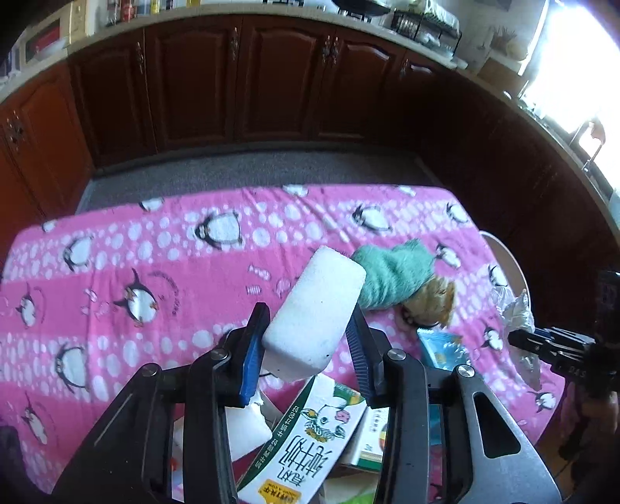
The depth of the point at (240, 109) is 94.2 centimetres.
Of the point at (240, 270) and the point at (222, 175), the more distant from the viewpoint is the point at (222, 175).
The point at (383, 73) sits 93.0 centimetres from the camera.
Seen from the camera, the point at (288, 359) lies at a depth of 8.9 centimetres.
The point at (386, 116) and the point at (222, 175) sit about 98.2 centimetres from each other.
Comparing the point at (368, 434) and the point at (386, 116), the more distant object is the point at (386, 116).
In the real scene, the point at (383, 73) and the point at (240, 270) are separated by 126.3 centimetres, point to point.
